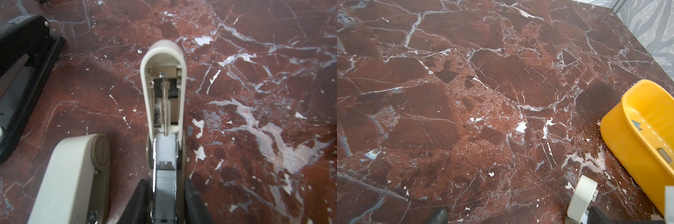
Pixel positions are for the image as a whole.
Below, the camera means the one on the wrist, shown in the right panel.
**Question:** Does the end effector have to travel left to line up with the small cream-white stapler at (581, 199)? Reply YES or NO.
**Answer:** NO

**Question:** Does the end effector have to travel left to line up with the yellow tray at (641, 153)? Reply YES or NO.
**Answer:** NO

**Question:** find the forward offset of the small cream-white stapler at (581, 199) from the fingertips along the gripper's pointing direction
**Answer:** 5.2 cm

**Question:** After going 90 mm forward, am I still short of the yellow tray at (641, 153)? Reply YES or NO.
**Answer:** YES

